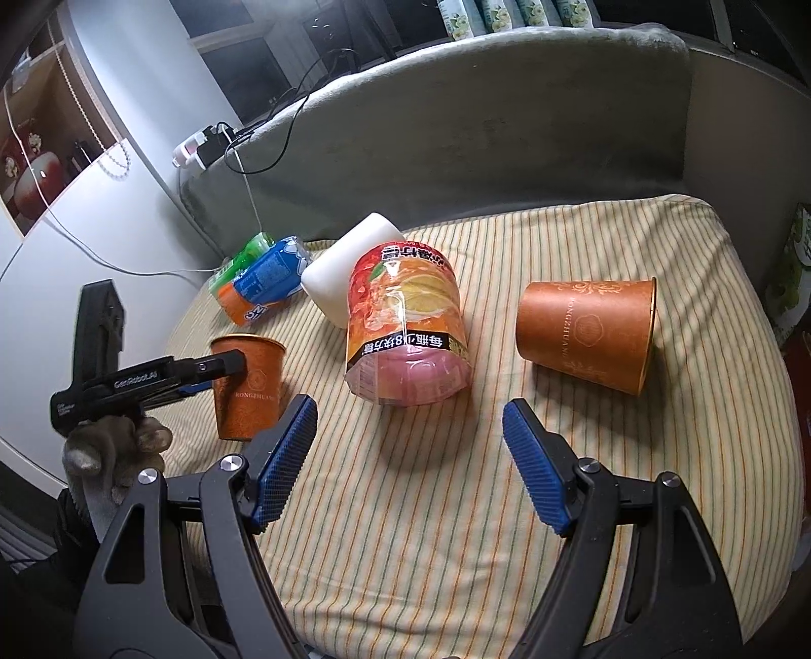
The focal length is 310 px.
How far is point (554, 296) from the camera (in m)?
0.17
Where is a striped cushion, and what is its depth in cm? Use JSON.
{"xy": [507, 507], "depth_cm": 15.5}
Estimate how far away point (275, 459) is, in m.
0.08
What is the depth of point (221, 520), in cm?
4.9
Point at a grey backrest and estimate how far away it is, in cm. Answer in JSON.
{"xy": [482, 132], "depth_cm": 30.9}
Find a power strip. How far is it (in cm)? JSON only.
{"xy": [203, 147], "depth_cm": 39.8}
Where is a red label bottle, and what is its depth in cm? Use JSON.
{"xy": [406, 325], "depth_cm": 17.4}
